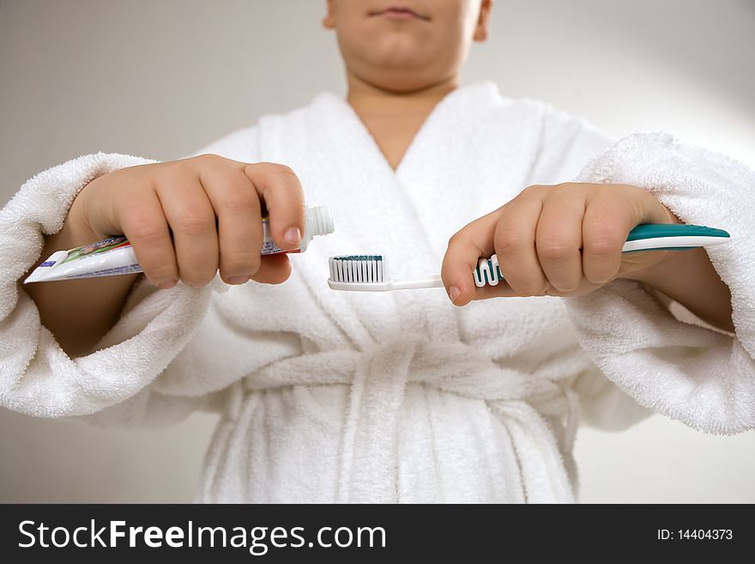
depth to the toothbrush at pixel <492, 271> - 47.4 cm
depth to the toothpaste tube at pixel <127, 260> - 44.9 cm
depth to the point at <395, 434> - 57.4 cm
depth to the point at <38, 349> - 53.9 cm
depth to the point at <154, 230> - 44.5 cm
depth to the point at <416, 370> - 59.5 cm
